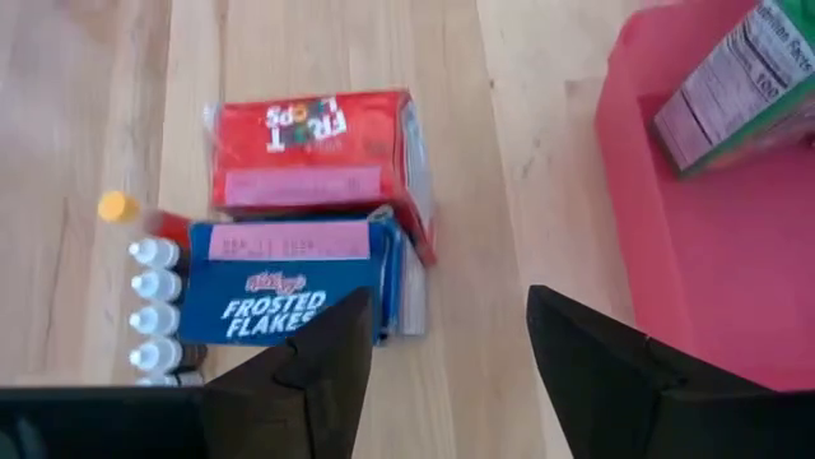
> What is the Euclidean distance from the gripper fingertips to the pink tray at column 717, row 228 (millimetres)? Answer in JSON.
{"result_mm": 204}
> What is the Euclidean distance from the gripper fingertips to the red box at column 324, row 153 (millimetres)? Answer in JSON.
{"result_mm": 65}
